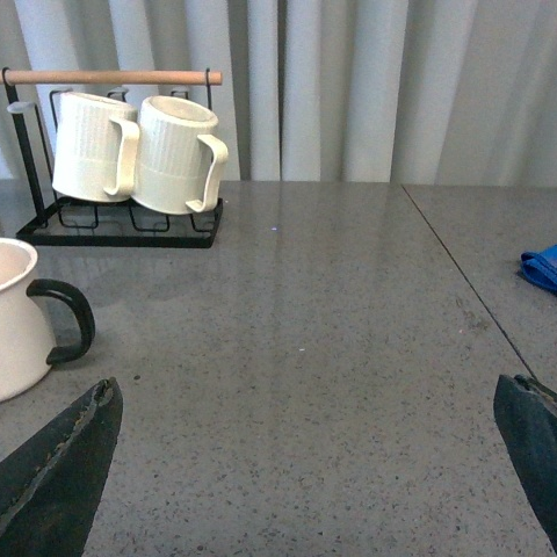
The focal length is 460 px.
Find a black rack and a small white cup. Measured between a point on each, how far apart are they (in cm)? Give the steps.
Black rack: pixel (69, 221), depth ≈ 59.1 cm
Small white cup: pixel (92, 144), depth ≈ 45.6 cm
Difference in the image plane ≈ 9.7 cm
Depth difference = 59.1 − 45.6 = 13.5 cm
Straight-line distance = √(difference in the image plane² + depth difference²) = √(9.7² + 13.5²) = 16.6 cm
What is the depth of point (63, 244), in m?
0.534
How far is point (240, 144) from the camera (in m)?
0.748
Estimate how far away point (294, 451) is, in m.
0.279
